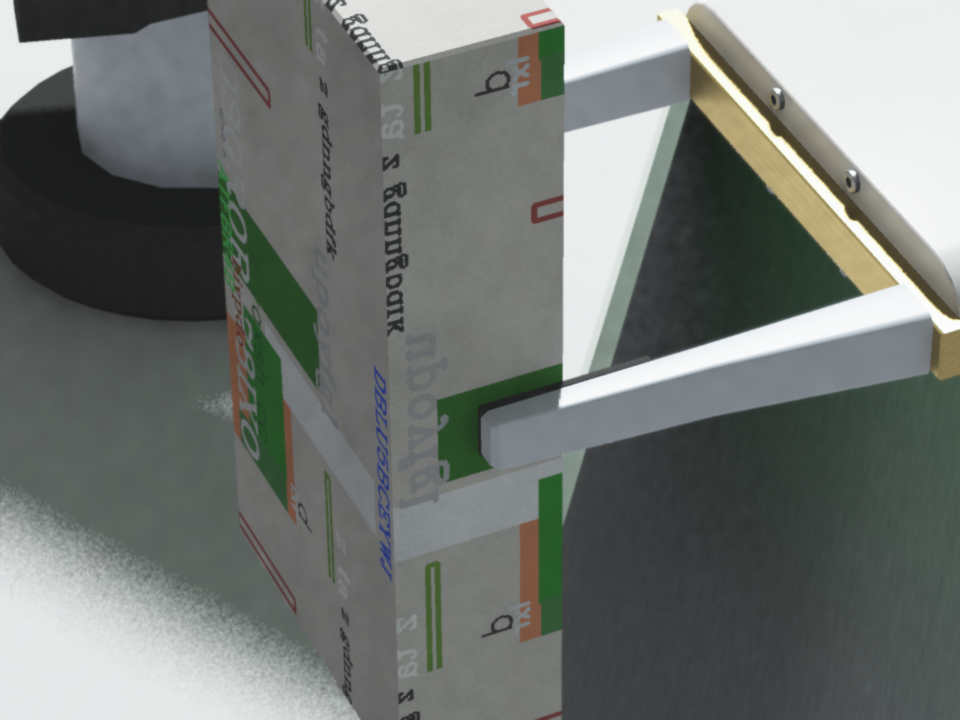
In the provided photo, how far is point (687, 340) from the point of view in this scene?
2621mm

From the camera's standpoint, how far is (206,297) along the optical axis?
1.272 meters

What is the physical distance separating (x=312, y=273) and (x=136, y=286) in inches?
18.71

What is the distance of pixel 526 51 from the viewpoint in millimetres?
742

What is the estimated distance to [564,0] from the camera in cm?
147.7

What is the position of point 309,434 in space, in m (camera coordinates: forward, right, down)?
(0.836, -0.036, 0.016)

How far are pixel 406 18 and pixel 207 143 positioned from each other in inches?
21.18

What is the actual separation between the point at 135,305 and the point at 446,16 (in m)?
0.545

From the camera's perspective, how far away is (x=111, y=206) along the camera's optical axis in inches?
50.19

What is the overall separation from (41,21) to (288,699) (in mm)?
258

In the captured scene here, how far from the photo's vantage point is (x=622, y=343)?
261.9 cm

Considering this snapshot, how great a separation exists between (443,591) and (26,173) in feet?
1.676

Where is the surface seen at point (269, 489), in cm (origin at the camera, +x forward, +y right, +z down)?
(87.7, -4.7, 2.9)

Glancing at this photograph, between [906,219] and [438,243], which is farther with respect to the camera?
[906,219]

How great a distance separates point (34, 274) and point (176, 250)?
5.9cm

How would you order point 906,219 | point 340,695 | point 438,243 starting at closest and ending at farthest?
point 438,243 → point 906,219 → point 340,695

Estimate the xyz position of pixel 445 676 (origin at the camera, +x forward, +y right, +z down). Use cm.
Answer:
(83.1, -0.7, 6.7)

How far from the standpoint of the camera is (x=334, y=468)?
0.826m

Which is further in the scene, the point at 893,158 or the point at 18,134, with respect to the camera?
the point at 18,134

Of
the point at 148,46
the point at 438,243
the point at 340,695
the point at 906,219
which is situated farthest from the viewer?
the point at 148,46

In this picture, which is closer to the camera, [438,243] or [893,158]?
[438,243]

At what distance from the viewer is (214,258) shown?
1.264 meters

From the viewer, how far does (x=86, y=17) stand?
124.4cm
